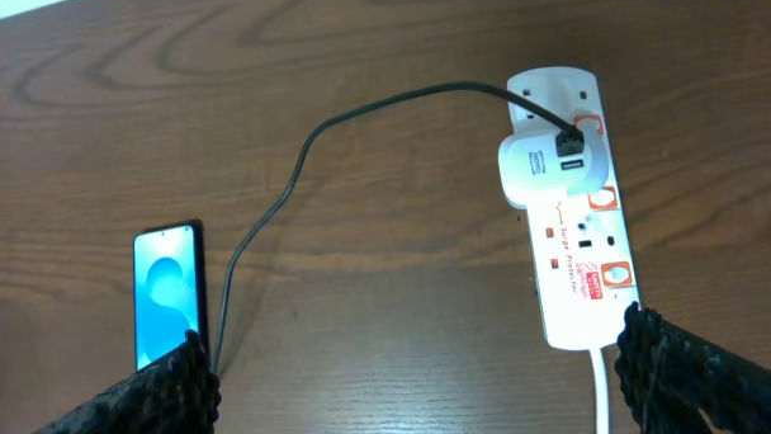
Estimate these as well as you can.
Question: what's the side-to-side gap from the fingers to the phone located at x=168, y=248
Measure in centimetres.
Answer: left by 22.6

Question: What's the approach distance from the fingertips to the phone? Measure in centimetres. Leave out the unit.
Answer: 26.9

